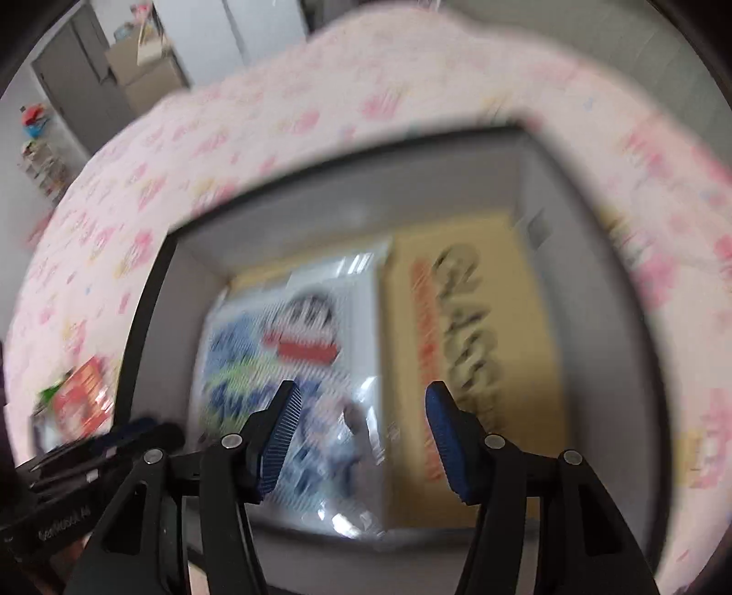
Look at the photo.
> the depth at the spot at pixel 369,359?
17.2 cm.
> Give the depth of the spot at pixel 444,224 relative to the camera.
21.5 cm.
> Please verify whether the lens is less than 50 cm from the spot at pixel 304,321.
Yes.
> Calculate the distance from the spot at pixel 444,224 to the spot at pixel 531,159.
9.2 cm.
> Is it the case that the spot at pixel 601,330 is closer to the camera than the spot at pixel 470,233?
Yes.
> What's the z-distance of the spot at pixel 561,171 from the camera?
10.7 cm.
